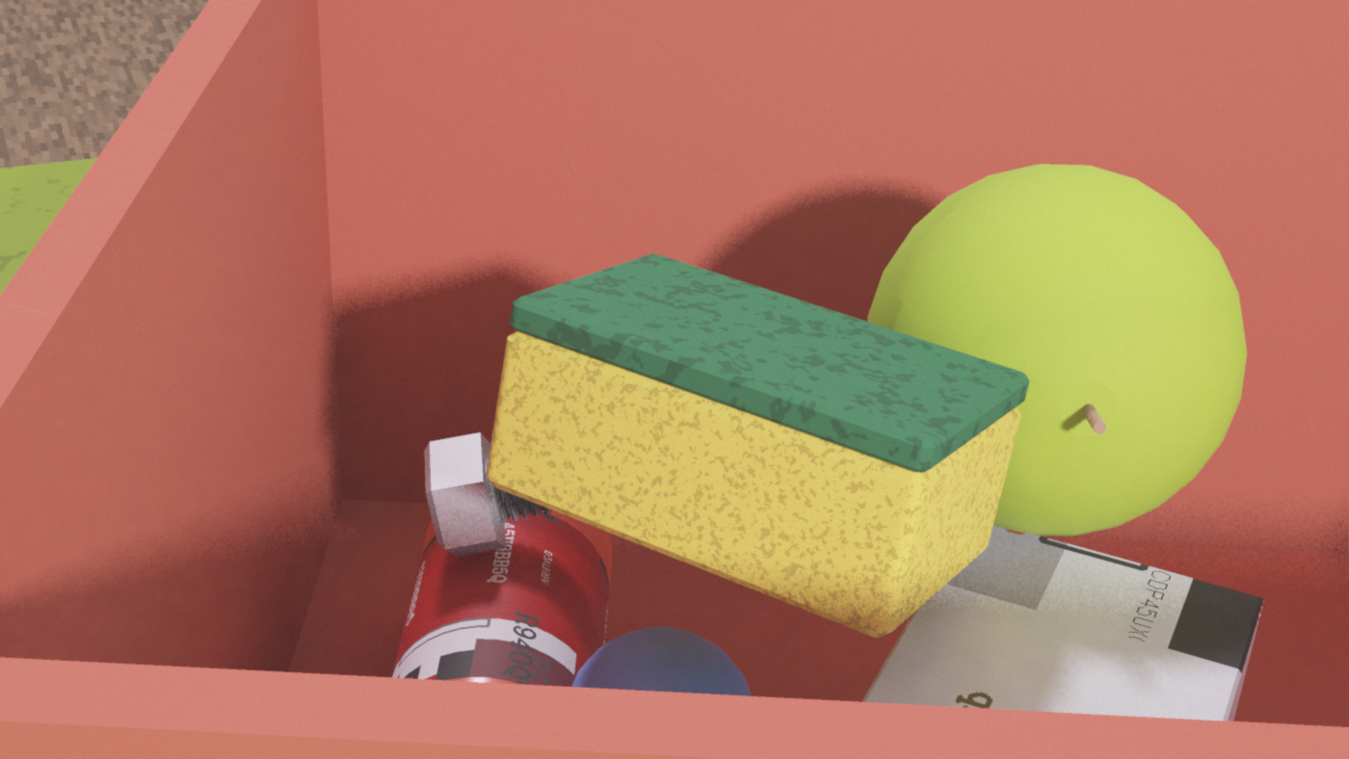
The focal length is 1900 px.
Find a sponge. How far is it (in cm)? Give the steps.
Pixel: (755, 435)
Endpoints: (504, 361), (994, 519)
Span in the image = sqrt((994 - 504)**2 + (519 - 361)**2) = 515 px
Real span ~ 9.9 cm
Distance from the camera = focal length * real span / span in the image = 1900 * 9.9 / 515 = 36.5 cm
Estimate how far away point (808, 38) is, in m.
0.467
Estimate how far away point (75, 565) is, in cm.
29.6
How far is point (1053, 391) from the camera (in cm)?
36.9
